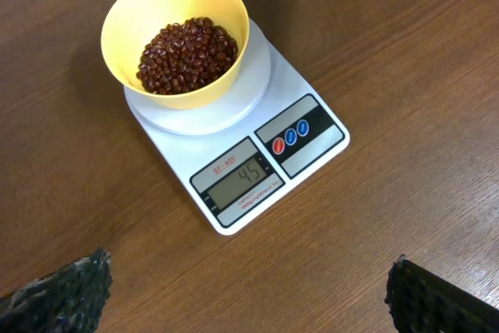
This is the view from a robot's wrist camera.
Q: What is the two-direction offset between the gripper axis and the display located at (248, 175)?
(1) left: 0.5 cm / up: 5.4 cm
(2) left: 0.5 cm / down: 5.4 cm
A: 2
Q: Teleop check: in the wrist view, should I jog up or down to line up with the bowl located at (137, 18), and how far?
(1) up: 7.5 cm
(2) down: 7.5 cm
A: 1
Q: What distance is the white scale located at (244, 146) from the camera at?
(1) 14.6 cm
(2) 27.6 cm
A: 2
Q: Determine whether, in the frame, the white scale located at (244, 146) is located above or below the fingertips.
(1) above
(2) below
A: 1
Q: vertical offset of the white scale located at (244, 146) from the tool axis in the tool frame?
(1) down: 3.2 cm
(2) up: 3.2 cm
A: 1
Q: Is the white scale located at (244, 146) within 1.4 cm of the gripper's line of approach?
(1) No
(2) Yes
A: 1
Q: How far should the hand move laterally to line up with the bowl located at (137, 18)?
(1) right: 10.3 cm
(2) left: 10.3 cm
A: 2
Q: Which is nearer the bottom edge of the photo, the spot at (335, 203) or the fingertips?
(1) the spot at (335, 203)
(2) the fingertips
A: 2
